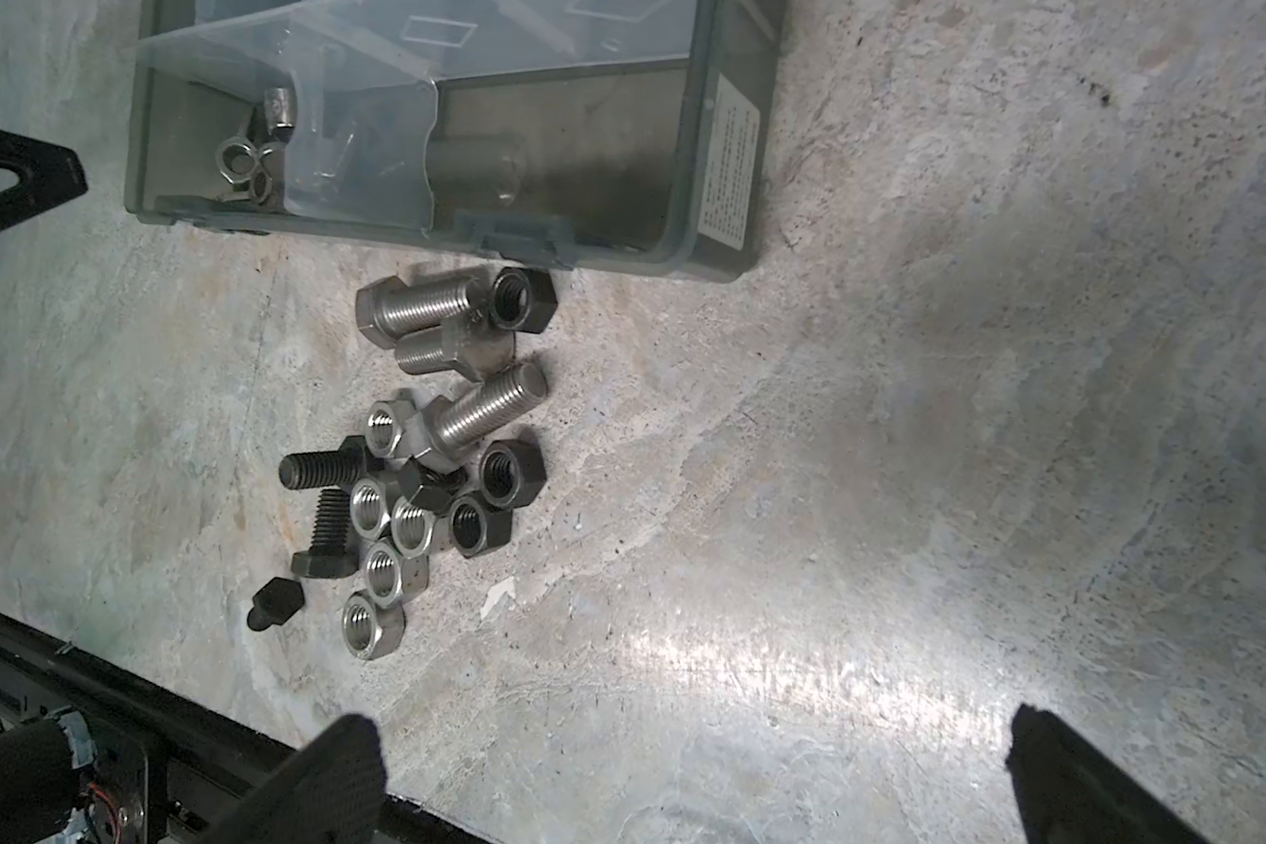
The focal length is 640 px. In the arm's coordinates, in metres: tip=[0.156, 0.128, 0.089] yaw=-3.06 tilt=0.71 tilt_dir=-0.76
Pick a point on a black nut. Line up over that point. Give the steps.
Black nut: pixel (511, 470)
Going straight down, the gripper lands at: (844, 599)
Error right in the picture ≈ -0.121 m
Error up in the picture ≈ 0.028 m
Picture right, in the arm's axes = (cos(yaw), sin(yaw)) = (cos(-3.06), sin(-3.06)) = (-0.997, -0.082)
Picture up, in the arm's axes = (-sin(yaw), cos(yaw)) = (0.082, -0.997)
Move = error right × picture right + error up × picture up = -0.121 × (-0.997, -0.082) + 0.028 × (0.082, -0.997) = (0.123, -0.018) m
Target = tip + move = (0.156, 0.128) + (0.123, -0.018) = (0.279, 0.110) m
Distance to move = √(0.123² + (-0.018)²) = 0.124 m
Already lined up (within 0.02 m)? 0.124 ≥ 0.02, so no
